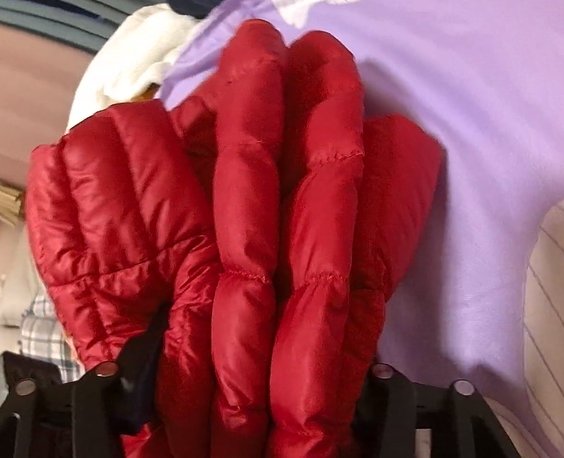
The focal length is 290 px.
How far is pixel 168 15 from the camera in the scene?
0.384 m

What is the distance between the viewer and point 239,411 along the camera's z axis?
0.225 feet

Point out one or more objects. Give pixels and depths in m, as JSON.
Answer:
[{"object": "white garment", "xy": [131, 55], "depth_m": 0.414}]

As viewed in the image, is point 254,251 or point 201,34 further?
point 201,34

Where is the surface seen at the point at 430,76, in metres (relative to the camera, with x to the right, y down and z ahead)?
(0.079, -0.078, 0.124)

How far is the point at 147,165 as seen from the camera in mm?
93

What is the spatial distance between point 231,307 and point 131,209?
0.048 metres

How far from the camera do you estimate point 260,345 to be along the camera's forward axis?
0.073 metres

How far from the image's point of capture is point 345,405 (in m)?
0.068

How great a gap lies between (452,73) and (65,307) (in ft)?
0.650

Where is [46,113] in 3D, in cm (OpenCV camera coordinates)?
(-104.1, -54.4, 94.8)

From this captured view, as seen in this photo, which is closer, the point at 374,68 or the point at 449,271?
the point at 449,271

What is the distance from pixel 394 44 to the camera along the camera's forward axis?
15.1 cm

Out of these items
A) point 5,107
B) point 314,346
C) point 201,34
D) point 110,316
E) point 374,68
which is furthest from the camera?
point 5,107

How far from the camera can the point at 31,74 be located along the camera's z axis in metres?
0.772

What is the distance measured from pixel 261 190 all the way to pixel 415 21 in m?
0.161

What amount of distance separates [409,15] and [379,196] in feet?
0.481

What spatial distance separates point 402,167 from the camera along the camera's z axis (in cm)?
10.2
